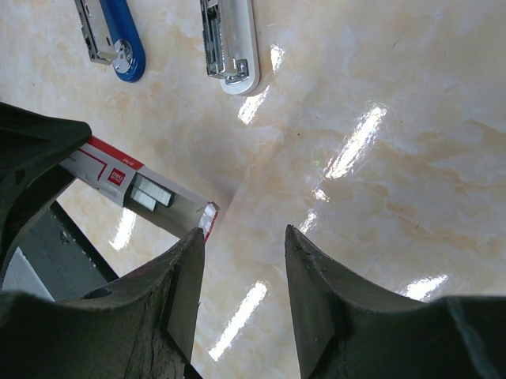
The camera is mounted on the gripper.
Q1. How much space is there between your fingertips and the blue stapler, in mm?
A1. 233

